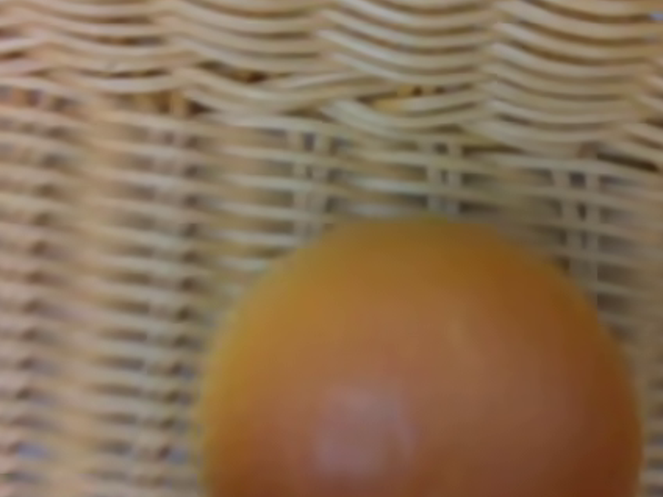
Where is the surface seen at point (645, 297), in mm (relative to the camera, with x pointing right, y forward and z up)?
(55, 163, -9)

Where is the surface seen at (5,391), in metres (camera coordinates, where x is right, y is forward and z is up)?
(-0.058, 0.171, -0.025)

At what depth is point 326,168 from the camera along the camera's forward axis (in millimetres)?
161

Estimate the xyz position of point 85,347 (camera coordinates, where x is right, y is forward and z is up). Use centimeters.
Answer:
(-4.3, 17.0, -1.8)

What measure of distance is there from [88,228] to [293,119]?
0.133 ft

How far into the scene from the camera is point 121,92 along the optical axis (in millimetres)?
161

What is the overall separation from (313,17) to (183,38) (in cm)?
2.1

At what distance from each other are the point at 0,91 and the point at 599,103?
0.322 feet

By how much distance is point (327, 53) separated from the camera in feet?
0.49

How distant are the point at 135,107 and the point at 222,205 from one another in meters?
0.02

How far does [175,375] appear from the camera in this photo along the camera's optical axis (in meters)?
0.17

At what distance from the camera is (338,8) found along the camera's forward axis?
0.471 ft

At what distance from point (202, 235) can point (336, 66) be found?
38 millimetres

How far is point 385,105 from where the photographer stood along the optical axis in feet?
0.51

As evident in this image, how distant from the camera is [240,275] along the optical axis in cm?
16.6

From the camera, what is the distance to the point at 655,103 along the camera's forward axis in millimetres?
149

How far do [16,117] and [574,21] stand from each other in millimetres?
92

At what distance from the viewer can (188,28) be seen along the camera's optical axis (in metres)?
0.15
